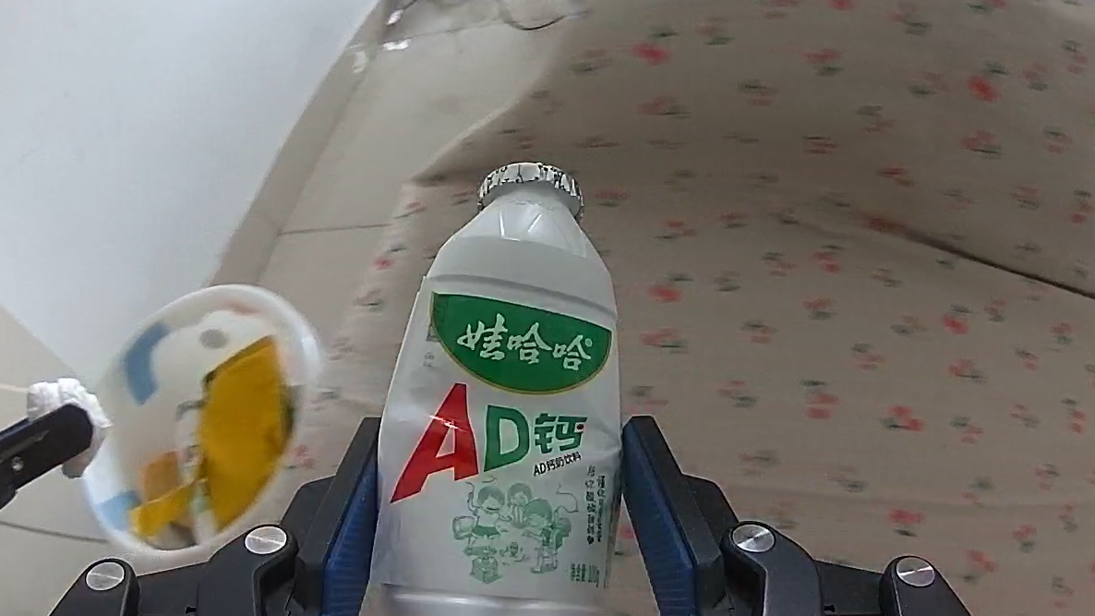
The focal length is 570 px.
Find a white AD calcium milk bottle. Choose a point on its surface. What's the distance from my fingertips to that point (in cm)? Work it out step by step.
Where the fingertips would meet: pixel (515, 442), depth ≈ 12.9 cm
White AD calcium milk bottle: pixel (498, 439), depth ≈ 9.8 cm
Forward = object depth − fingertip depth = 9.8 − 12.9 = -3.1 cm
Right of the fingertips ≈ -0.3 cm
Down from the fingertips ≈ -1.0 cm
Total distance = √(forward² + right² + down²) = √((-3.1)² + (-0.3)² + (-1.0)²) = 3.3 cm
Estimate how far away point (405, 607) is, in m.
0.088
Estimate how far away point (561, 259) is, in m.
0.113
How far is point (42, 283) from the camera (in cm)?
44.1
